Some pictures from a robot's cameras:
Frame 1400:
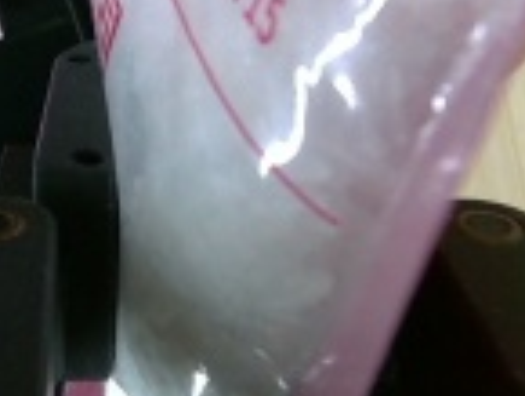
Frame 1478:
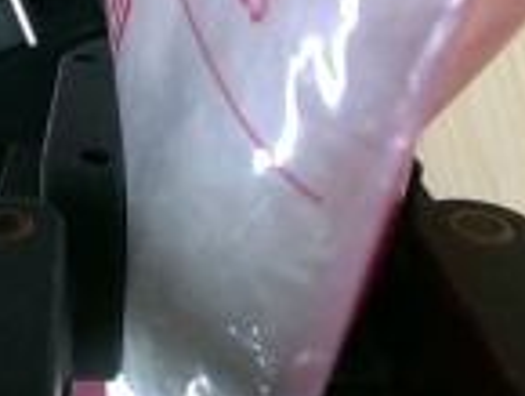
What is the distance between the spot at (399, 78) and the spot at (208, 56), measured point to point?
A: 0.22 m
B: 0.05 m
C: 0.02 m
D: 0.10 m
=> C
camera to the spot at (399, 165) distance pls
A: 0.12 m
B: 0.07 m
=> B
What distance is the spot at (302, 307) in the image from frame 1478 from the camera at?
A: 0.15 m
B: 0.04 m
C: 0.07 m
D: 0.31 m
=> C
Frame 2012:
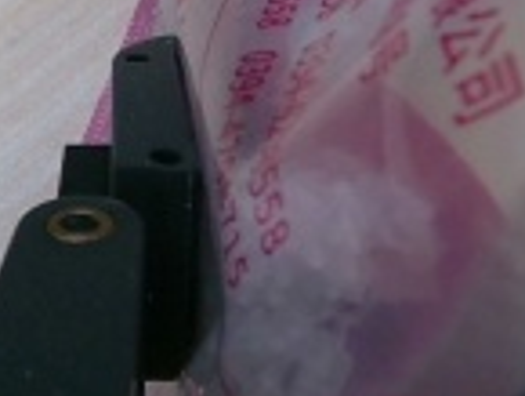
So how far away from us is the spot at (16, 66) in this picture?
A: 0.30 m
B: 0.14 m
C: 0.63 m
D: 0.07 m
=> B
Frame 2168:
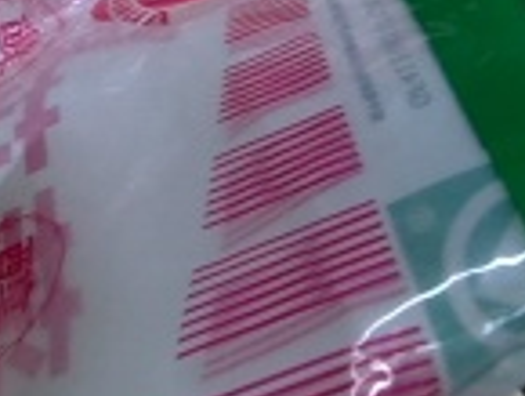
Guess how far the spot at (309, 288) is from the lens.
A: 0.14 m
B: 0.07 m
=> B
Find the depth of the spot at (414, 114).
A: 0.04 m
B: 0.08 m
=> B
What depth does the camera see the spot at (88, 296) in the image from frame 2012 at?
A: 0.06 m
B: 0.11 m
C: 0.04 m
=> A
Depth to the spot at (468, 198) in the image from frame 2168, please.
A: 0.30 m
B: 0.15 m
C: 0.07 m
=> C
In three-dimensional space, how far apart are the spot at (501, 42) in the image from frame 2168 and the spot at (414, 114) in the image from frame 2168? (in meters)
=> 0.01 m
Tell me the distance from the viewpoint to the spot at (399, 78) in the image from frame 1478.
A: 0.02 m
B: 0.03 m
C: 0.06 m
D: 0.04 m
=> C
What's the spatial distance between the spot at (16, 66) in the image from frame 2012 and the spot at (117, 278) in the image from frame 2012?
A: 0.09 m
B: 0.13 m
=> A
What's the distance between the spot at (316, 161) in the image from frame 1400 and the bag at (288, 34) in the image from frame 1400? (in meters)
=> 0.01 m
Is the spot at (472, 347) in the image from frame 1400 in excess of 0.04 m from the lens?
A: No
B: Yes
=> B
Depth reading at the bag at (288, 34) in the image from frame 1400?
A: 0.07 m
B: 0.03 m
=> A
